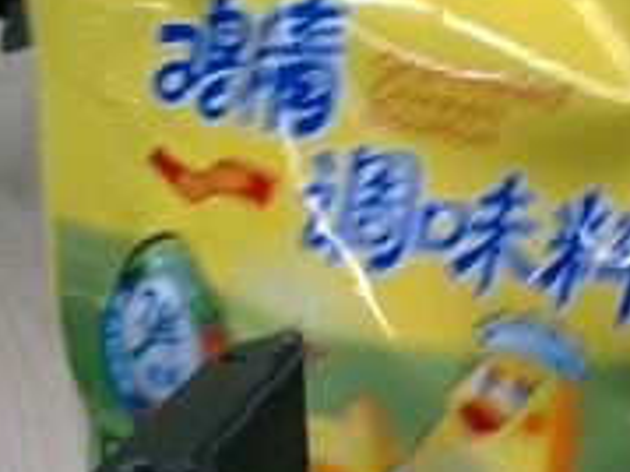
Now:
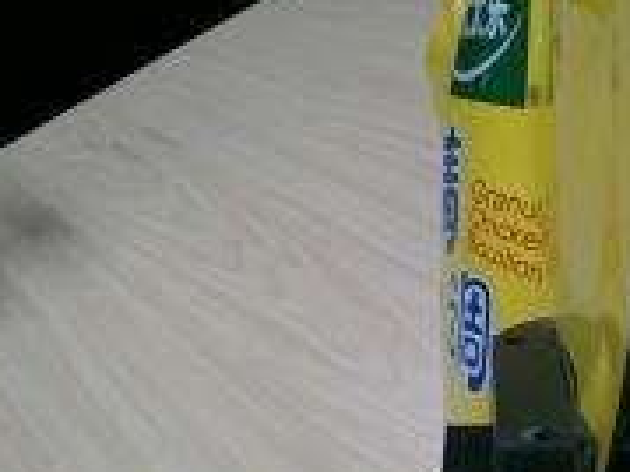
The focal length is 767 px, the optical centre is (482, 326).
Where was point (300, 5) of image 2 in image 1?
out of view
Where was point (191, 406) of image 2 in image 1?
out of view
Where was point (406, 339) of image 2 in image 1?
out of view
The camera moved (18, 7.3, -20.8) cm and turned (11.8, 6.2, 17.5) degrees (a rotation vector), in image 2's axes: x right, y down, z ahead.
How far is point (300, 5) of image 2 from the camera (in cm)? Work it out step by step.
In image 1: out of view, so can't triangulate
Estimated depth ≈ 67.1 cm
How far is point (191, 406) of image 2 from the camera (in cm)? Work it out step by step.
In image 1: out of view, so can't triangulate
Estimated depth ≈ 35.3 cm
